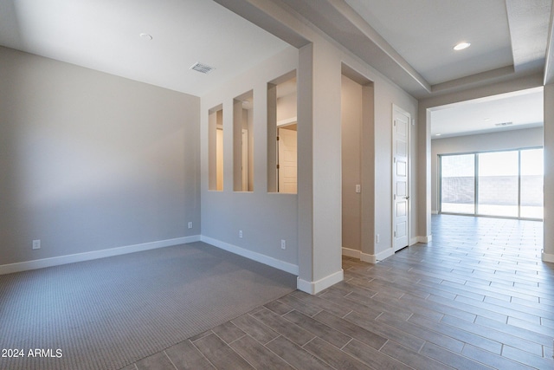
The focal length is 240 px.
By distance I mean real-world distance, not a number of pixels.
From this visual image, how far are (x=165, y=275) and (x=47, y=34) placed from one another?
129 inches

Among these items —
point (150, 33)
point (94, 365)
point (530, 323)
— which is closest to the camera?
point (94, 365)

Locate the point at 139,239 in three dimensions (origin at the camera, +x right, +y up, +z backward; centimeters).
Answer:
(-245, -98, -432)

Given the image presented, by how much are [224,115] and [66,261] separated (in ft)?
10.9

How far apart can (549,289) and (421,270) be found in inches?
47.6

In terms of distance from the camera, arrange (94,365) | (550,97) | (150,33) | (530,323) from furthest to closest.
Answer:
(550,97), (150,33), (530,323), (94,365)

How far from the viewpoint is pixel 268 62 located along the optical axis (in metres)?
3.48

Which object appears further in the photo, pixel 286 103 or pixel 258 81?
pixel 286 103

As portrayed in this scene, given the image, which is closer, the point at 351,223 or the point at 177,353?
the point at 177,353

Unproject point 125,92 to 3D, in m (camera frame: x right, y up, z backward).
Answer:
(-2.60, 1.59, -4.15)

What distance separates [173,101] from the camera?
4.70 meters

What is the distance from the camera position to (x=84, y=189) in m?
3.77

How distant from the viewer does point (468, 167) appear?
905 cm

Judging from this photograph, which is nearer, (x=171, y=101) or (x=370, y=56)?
(x=370, y=56)

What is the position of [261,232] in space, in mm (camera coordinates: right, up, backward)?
(-229, -718, -3645)

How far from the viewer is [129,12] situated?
2.53 metres

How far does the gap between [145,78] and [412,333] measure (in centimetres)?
502

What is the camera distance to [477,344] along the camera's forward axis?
177 cm

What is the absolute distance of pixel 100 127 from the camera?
392cm

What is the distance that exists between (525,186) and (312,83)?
9470 millimetres

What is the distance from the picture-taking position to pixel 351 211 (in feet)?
13.0

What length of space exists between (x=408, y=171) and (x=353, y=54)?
8.29 feet

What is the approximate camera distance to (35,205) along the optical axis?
11.1 feet
